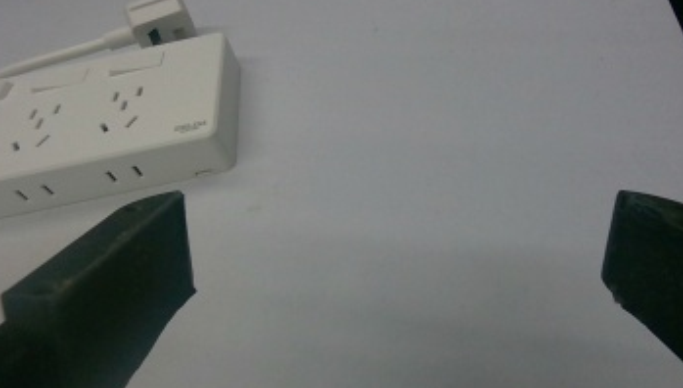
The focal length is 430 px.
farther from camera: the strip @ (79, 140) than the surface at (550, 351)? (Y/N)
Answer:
Y
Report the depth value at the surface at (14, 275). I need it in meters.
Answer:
0.193 m
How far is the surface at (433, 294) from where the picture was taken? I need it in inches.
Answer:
6.2 in
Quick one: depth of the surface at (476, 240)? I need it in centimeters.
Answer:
16.8 cm
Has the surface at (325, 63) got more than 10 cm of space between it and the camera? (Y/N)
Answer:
Y
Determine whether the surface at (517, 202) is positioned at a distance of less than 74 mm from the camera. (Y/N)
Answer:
N
